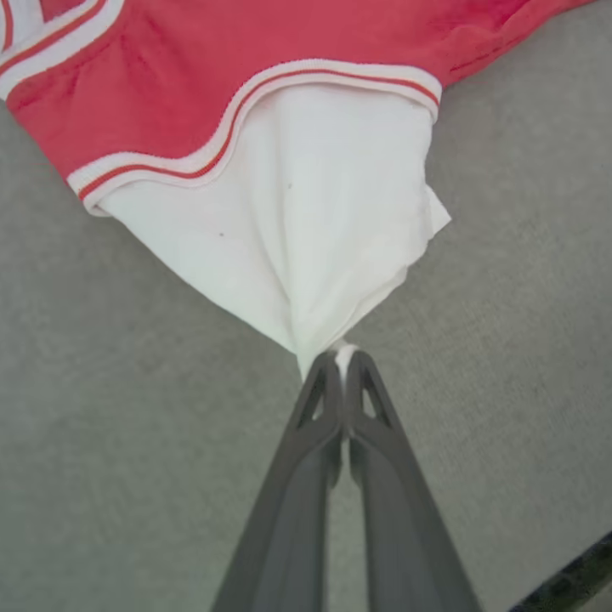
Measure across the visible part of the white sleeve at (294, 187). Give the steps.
True span ~ 12.1 cm
Edge pixels: (206, 297), (372, 90)
Apparent span = sqrt((372 - 206)**2 + (297 - 90)**2) = 265 px
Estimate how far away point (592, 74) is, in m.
0.261
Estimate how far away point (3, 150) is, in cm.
21.4
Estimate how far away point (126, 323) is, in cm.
19.4
